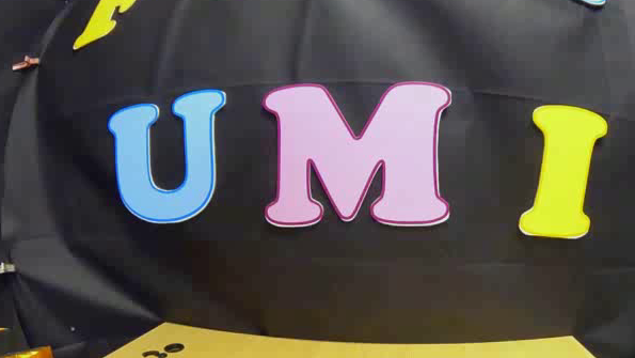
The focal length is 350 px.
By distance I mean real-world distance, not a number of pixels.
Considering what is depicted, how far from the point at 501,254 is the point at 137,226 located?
2.768ft

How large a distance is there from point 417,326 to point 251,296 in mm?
383

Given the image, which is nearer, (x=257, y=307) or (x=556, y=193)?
(x=556, y=193)

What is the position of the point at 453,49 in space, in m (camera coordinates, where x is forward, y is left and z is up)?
(0.596, -0.243, 0.299)

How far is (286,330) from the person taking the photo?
2.388 ft

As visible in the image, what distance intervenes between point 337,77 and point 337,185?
237 mm

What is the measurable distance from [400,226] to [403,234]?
0.02m

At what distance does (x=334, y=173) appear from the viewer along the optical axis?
65.1 cm

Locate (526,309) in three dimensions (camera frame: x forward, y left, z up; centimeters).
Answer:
(58.5, -44.3, -30.8)

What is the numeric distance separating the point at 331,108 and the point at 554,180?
46.2 centimetres

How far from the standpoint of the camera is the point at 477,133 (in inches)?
23.40

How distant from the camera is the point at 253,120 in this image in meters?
0.68

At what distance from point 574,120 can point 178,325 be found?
3.677 ft

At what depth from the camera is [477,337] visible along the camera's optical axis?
2.025ft

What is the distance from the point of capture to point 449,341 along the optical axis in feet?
2.08

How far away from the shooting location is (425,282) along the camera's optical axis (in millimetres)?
636

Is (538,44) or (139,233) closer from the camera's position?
(538,44)

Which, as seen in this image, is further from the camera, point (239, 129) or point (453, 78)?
point (239, 129)

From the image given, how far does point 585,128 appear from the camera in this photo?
0.53 metres

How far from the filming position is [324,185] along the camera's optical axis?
65.7cm

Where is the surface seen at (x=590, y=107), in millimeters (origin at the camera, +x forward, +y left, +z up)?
(532, -536, 203)
